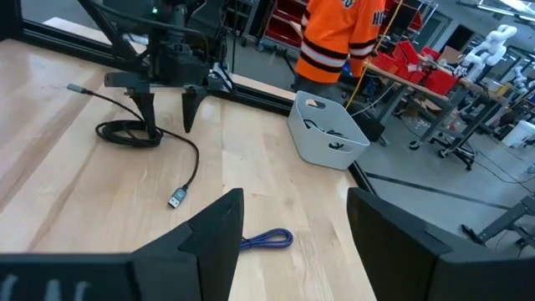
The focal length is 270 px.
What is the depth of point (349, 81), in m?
3.527
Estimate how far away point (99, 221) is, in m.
0.300
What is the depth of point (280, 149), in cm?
57.4
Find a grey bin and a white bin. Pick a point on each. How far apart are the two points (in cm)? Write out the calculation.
Grey bin: pixel (316, 109), depth ~ 69.3 cm
White bin: pixel (522, 132), depth ~ 419.6 cm
Offset in the image plane ~ 385.6 cm
Depth offset = 419.6 - 69.3 = 350.3 cm
Total distance = sqrt(offset in the image plane**2 + depth offset**2) = sqrt(385.6**2 + 350.3**2) = 521.0 cm
